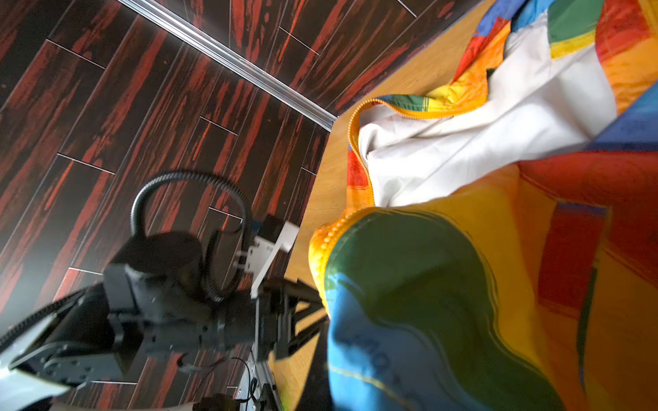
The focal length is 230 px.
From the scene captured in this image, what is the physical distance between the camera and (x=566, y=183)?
162 mm

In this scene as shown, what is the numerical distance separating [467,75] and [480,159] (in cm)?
15.0

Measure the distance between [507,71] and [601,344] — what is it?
0.26m

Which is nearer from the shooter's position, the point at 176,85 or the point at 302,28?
the point at 302,28

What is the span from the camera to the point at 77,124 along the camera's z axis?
0.57 meters

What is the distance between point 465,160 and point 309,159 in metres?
0.66

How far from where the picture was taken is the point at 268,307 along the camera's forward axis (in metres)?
0.24

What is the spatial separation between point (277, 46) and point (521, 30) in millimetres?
553

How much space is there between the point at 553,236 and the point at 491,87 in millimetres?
204

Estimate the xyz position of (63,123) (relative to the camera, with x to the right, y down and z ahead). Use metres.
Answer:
(-0.656, -0.180, 0.557)

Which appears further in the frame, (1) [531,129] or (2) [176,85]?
(2) [176,85]

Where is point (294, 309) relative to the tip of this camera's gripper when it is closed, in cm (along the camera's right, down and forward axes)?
(-4.5, 6.1, 16.3)

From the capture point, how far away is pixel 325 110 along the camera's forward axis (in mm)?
841

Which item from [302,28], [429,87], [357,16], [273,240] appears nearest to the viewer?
[273,240]

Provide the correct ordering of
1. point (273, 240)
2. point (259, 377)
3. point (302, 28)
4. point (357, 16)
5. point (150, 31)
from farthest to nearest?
point (150, 31) > point (259, 377) > point (302, 28) > point (357, 16) > point (273, 240)

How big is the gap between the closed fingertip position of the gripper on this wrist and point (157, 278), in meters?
0.18

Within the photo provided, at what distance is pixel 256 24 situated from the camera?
22.52 inches

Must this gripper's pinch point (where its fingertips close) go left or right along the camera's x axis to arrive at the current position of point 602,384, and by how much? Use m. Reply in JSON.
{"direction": "right", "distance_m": 0.153}

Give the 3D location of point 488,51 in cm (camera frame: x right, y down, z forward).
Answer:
(19.3, -17.9, 29.1)

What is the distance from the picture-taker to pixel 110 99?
59.9 cm

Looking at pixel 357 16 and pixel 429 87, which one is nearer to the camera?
pixel 429 87

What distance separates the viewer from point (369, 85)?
25.38 inches

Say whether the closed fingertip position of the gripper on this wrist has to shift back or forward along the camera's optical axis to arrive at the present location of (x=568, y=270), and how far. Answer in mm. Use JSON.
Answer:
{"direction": "forward", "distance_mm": 57}

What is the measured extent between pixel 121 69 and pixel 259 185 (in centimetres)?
44.9

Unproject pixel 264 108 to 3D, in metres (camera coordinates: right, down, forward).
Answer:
(-0.242, -0.302, 0.782)

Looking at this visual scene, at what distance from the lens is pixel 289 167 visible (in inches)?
31.95

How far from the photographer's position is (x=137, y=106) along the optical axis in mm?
623
